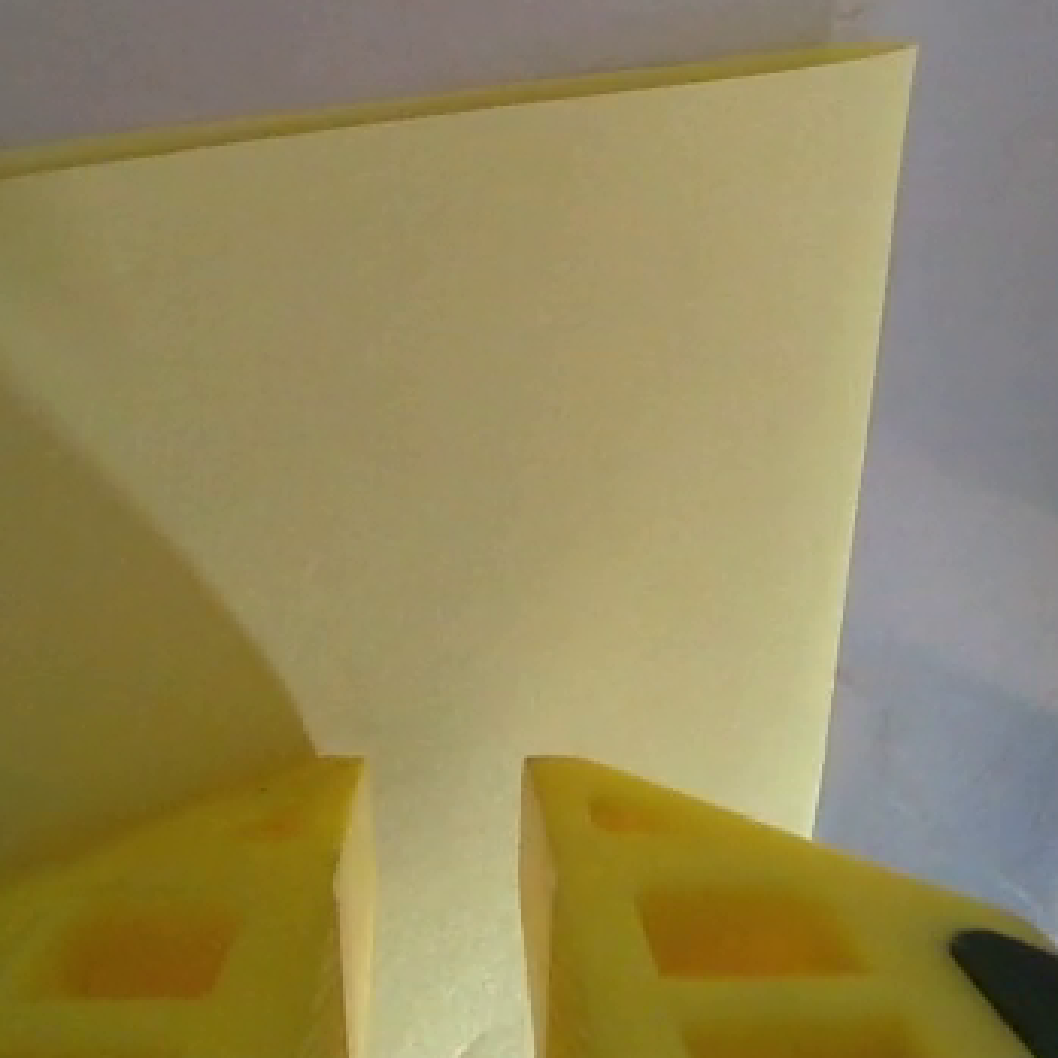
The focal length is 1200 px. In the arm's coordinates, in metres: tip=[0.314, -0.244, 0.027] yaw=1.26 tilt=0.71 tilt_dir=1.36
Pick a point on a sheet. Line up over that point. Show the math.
Sheet: pixel (368, 438)
Where the gripper would land: (374, 758)
Error right in the image ≈ 0.000 m
Error up in the image ≈ 0.029 m
Image right, in the arm's axes = (cos(yaw), sin(yaw)) = (cos(1.26), sin(1.26)) = (0.306, 0.952)
Image up, in the arm's axes = (-sin(yaw), cos(yaw)) = (-0.952, 0.306)
Move = error right × image right + error up × image up = 0.000 × (0.306, 0.952) + 0.029 × (-0.952, 0.306) = (-0.028, 0.009) m
Target = tip + move = (0.314, -0.244) + (-0.028, 0.009) = (0.286, -0.235) m
Distance to move = √((-0.028)² + 0.009²) = 0.029 m
Already lined up (within 0.02 m)? 0.029 ≥ 0.02, so no
